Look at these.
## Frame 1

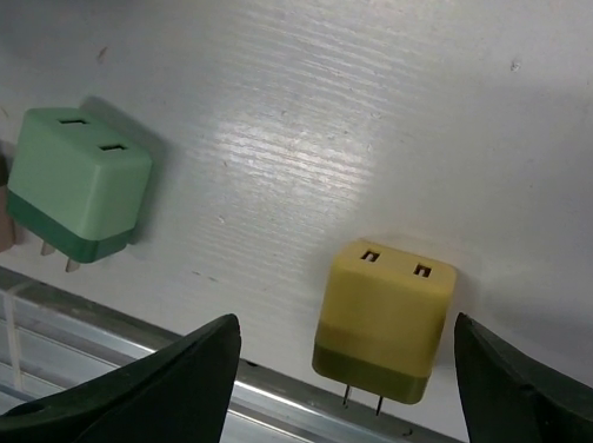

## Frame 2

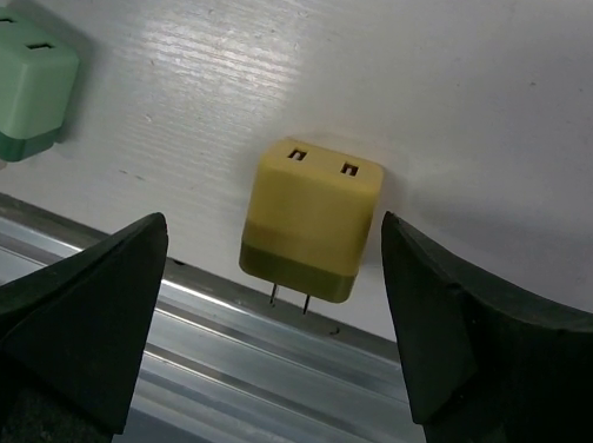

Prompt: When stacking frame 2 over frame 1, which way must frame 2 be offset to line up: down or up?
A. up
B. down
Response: B

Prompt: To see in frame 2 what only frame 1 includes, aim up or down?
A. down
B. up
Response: B

